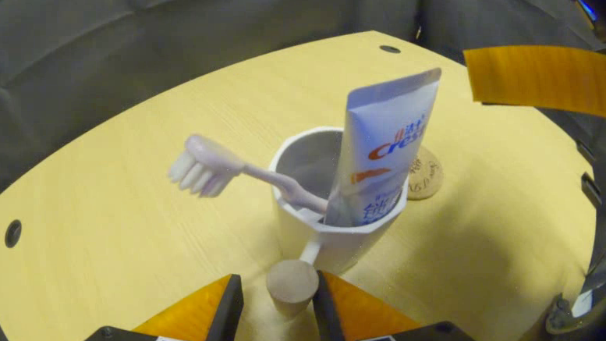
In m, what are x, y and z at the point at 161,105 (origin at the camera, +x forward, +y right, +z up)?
(0.429, -0.281, 0.151)

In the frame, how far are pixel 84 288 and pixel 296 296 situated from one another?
0.276 m

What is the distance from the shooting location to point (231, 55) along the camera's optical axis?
569mm

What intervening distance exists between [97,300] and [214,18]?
0.666 meters

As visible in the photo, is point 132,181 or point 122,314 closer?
point 122,314

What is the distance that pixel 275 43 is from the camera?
0.625m

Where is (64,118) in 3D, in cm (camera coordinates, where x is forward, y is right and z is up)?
(36.3, -54.2, 14.1)

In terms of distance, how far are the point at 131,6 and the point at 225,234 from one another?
55.9cm

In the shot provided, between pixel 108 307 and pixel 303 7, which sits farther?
pixel 303 7

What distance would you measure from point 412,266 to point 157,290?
27.1 cm

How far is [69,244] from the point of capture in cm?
20.9

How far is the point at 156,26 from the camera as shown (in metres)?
0.398

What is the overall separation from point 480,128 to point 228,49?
632 mm

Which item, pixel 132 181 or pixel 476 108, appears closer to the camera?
pixel 132 181

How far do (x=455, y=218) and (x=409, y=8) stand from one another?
1.158 meters

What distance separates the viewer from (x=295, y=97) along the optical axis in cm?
43.9

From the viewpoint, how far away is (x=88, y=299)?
0.548ft

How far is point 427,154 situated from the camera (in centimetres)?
35.4

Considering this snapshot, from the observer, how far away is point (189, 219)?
26.2 cm

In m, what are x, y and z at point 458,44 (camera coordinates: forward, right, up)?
(0.845, 0.750, 0.646)

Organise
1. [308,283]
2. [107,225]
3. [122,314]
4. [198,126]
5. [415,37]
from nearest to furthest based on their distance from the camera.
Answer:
[308,283]
[122,314]
[107,225]
[198,126]
[415,37]

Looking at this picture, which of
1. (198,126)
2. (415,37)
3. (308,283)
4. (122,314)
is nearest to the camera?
(308,283)

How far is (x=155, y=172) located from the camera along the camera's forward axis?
1.017 feet
